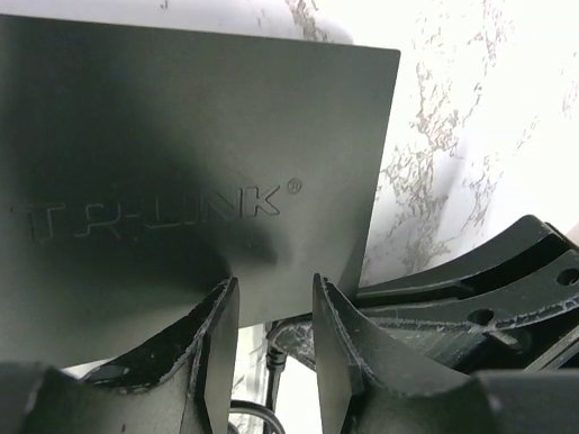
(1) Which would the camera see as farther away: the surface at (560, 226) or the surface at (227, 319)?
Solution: the surface at (560, 226)
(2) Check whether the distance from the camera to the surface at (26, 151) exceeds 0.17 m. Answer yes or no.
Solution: no
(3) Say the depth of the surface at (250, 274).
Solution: around 0.153 m
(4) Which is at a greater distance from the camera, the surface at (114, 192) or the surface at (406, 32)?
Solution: the surface at (406, 32)
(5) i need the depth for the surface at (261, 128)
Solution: around 0.133 m
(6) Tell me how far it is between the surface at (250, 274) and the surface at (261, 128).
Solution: around 0.051 m
